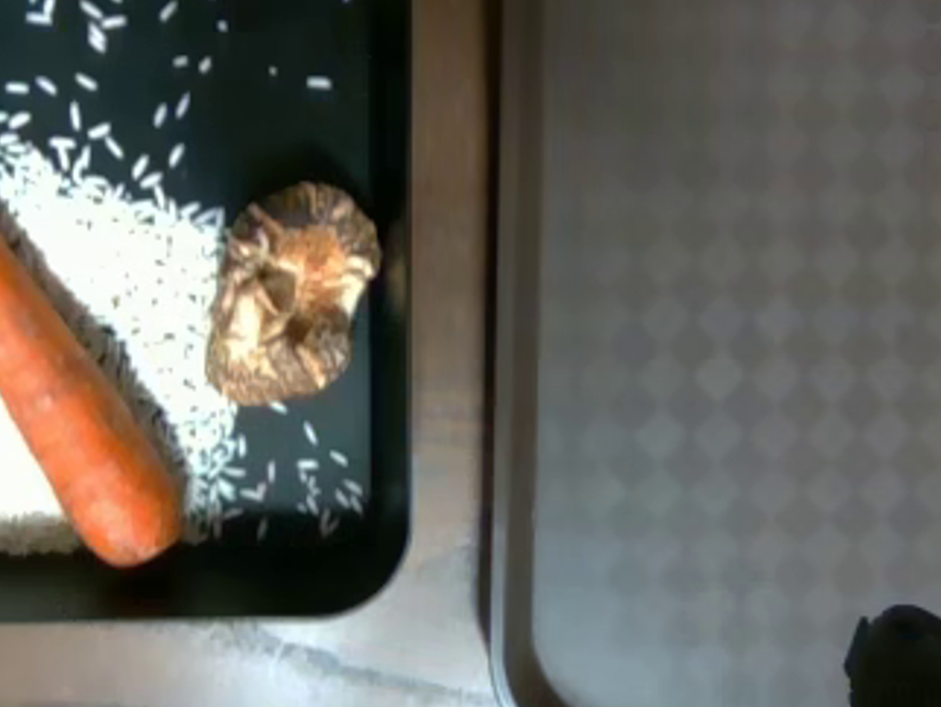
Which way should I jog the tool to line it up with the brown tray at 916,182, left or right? right
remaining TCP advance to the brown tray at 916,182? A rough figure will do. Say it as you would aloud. two hundred seven millimetres
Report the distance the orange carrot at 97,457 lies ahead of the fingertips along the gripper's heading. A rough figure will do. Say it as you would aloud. one hundred forty millimetres
